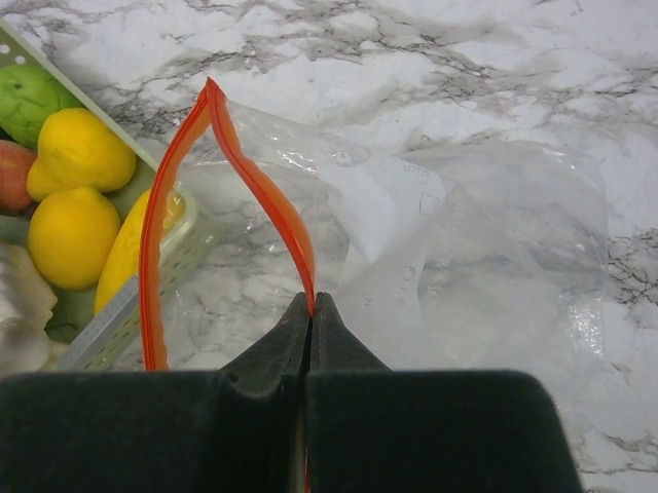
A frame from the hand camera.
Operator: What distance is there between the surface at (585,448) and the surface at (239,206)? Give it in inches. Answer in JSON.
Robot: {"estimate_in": 12.7}
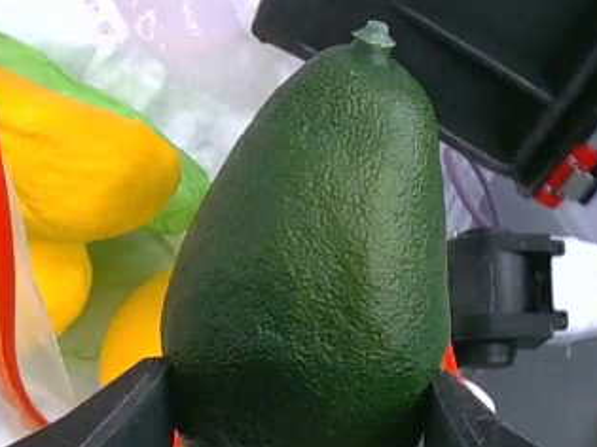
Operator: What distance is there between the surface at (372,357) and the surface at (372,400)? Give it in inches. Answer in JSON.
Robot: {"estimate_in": 0.3}
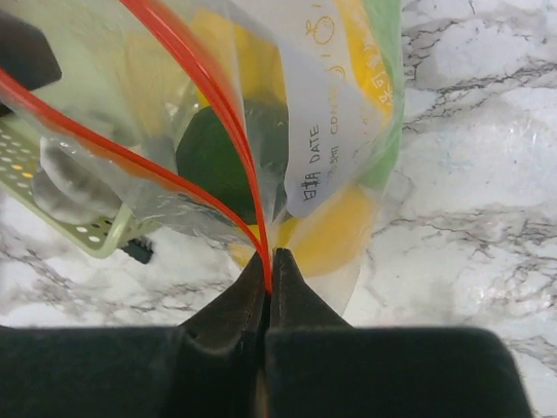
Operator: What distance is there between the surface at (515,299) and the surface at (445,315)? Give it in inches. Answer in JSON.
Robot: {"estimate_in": 2.1}
